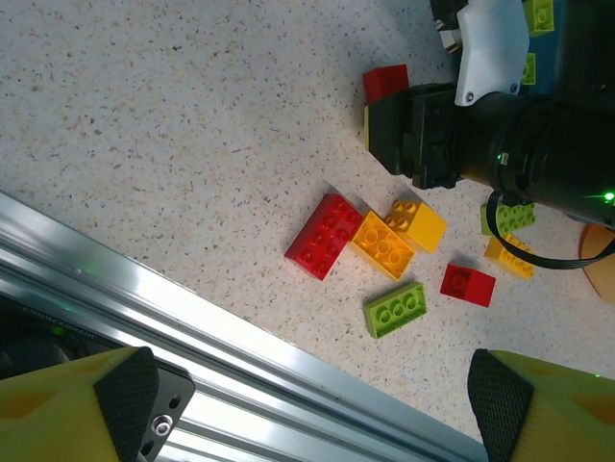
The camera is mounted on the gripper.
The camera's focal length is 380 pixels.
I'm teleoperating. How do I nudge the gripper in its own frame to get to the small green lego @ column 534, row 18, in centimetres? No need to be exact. 22cm right, 9cm up and 37cm forward
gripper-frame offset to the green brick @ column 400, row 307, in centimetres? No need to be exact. 8cm right, 15cm down and 21cm forward
